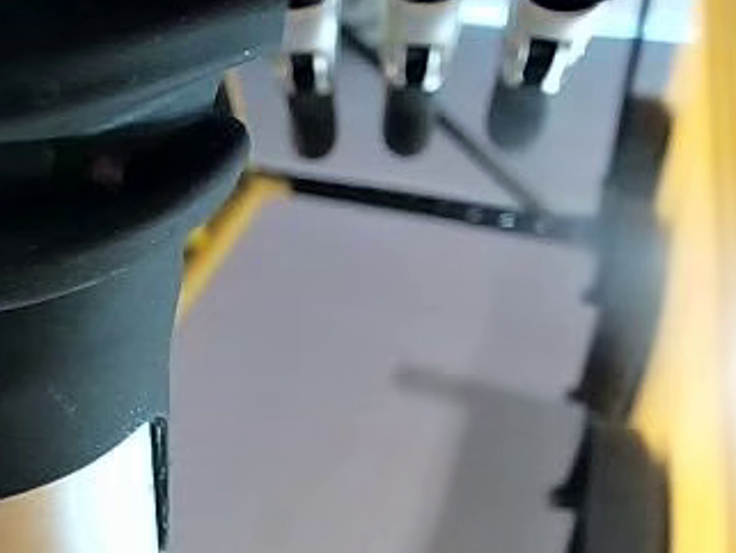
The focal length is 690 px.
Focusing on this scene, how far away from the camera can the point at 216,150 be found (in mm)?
70

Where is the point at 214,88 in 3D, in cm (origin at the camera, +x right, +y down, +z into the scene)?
(-1.6, -2.0, 7.1)

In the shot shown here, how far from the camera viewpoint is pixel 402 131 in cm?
20.5

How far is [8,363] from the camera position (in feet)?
0.23

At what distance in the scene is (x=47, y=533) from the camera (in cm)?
8.3

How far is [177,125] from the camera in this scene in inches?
2.68

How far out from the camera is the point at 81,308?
7.0cm

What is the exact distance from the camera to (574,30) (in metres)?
0.16

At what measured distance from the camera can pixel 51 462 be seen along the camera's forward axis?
3.10 inches

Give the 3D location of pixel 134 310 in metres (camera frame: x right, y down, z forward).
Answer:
(-0.026, 0.004, 0.075)

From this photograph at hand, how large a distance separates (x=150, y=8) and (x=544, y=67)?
0.14 metres

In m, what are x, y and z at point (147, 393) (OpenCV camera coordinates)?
(-0.027, 0.014, 0.085)

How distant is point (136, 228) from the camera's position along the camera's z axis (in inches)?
2.46
